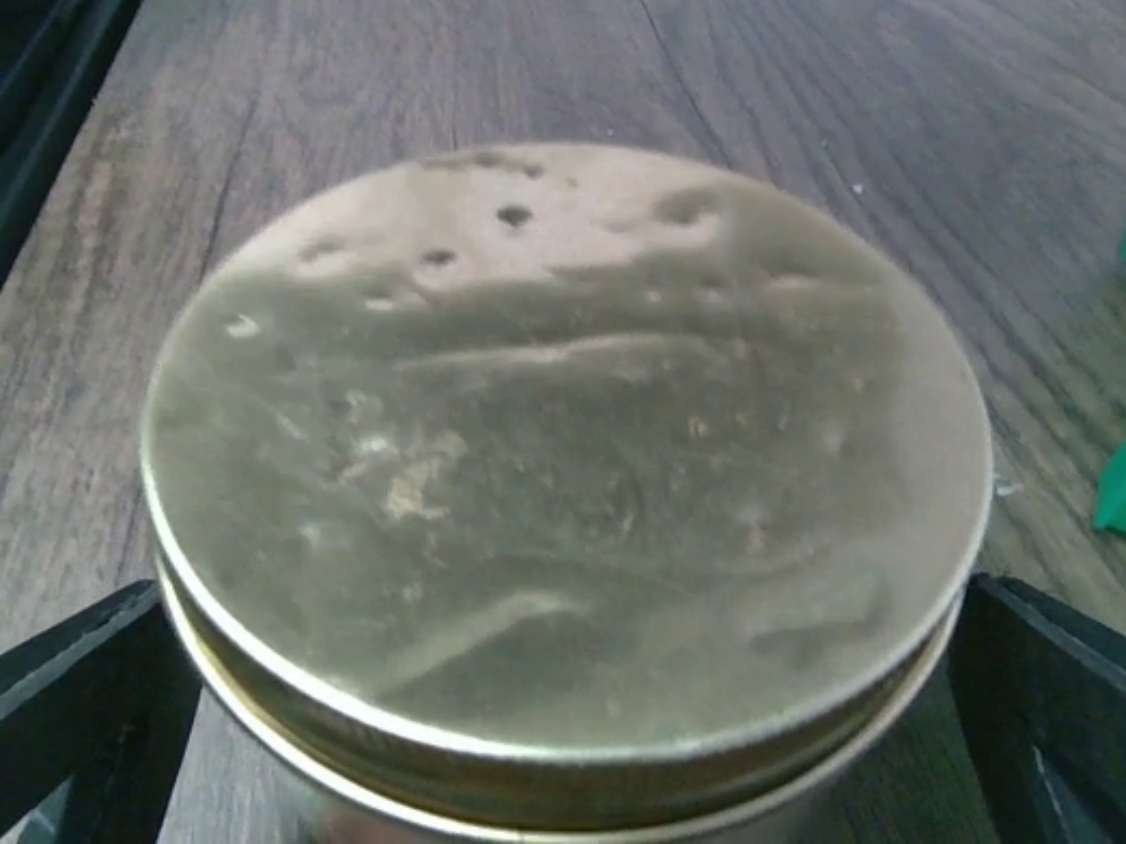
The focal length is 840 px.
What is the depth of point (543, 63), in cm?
28.2
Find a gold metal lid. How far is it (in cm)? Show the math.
Pixel: (567, 461)
Opposite edges: (147, 486), (987, 486)
Apparent size = 987 − 147 = 840 px
Real size ≈ 7.2 cm
Distance from the camera = focal length × real size / apparent size = 840 × 7.2 / 840 = 7.2 cm
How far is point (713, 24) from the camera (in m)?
0.311
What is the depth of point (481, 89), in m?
0.267
